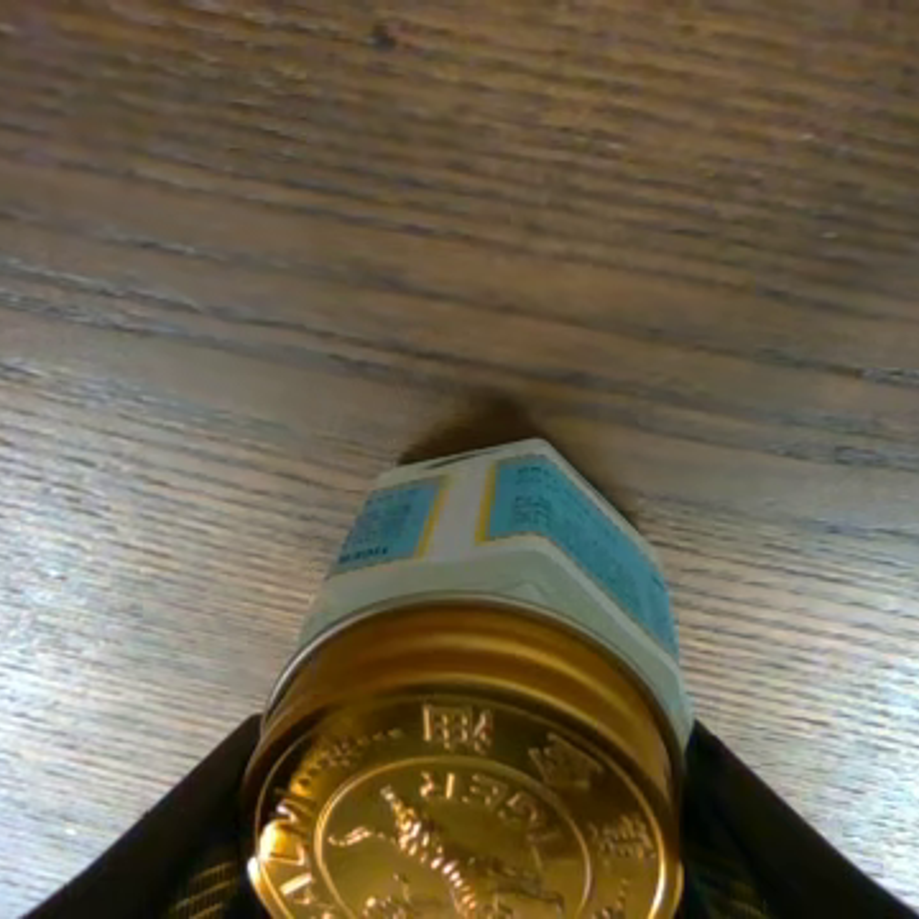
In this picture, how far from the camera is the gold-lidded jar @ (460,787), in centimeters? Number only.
6.8
